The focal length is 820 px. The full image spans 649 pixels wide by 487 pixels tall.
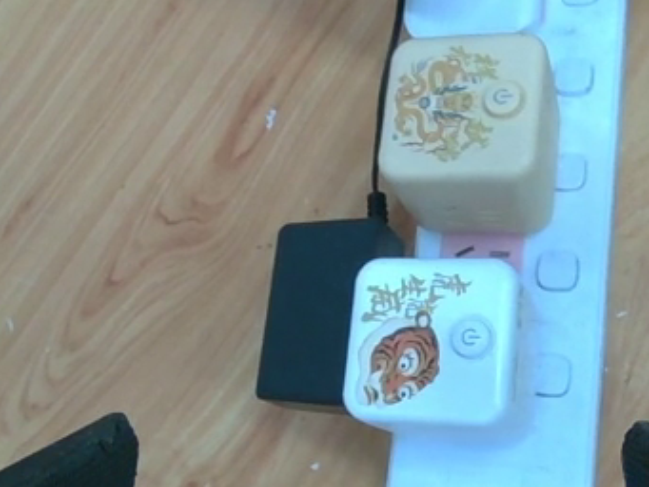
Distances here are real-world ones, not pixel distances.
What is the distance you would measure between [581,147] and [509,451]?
12.6 cm

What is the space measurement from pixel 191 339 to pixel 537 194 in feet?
0.59

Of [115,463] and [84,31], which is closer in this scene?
[115,463]

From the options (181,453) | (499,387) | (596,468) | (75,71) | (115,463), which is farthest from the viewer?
(75,71)

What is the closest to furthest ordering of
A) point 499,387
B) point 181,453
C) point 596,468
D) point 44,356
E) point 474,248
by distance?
point 499,387
point 596,468
point 474,248
point 181,453
point 44,356

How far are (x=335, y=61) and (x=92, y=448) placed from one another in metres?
0.32

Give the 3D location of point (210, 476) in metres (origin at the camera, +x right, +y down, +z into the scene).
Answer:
(-0.051, 0.105, 0.367)

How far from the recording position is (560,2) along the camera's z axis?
0.36 metres

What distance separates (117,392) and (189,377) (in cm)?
3.7

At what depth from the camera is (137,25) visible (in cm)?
45.5

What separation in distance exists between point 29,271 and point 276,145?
141mm

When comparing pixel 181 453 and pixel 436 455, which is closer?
pixel 436 455

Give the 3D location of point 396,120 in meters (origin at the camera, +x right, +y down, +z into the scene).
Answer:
(0.026, -0.043, 0.297)

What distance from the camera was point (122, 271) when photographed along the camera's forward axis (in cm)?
41.2

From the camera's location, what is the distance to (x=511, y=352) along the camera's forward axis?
260mm

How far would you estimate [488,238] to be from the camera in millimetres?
330

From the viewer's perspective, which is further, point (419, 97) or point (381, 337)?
point (419, 97)

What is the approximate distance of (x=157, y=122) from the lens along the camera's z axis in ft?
1.42

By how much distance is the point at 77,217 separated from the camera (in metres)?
0.43

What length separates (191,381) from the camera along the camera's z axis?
38.4cm

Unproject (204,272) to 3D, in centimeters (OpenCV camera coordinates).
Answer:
(-5.7, 1.5, 39.9)

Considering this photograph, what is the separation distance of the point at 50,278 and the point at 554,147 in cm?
25.5

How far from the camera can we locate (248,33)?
1.426 feet
